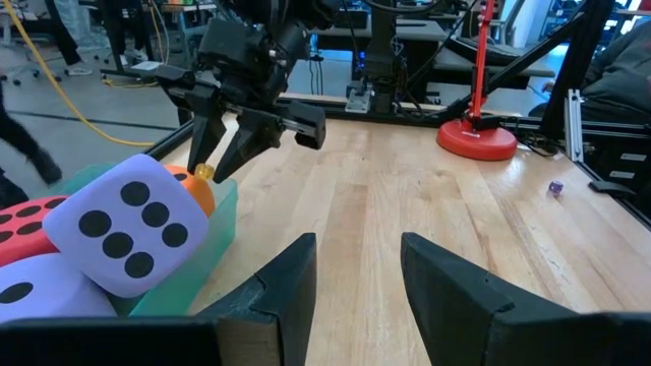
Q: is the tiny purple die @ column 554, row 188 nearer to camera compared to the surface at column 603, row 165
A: yes
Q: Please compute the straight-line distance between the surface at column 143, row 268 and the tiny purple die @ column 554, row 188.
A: They're about 55.3 cm apart.
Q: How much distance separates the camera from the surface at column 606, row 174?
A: Depth: 72.4 cm.
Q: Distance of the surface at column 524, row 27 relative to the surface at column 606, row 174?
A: Close to 417.9 cm.
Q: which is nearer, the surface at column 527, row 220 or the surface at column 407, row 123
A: Closer: the surface at column 527, row 220
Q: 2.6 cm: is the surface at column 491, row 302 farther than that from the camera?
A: yes
